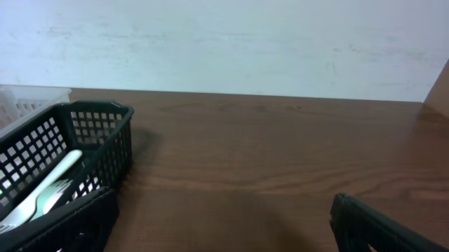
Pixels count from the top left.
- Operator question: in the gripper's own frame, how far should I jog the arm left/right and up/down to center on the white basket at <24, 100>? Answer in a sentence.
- The sideways and vertical offset from the gripper's axis to the white basket at <24, 100> is 33.8 cm to the left and 5.0 cm down.
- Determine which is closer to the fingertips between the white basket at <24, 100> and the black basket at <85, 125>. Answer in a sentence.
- Of the white basket at <24, 100> and the black basket at <85, 125>, the one with less distance to the fingertips is the black basket.
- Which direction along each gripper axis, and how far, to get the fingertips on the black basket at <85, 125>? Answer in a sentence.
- The fingertips will meet the black basket at <85, 125> after a gripper-frame move of 22.8 cm to the left, 8.4 cm down and 26.5 cm forward.
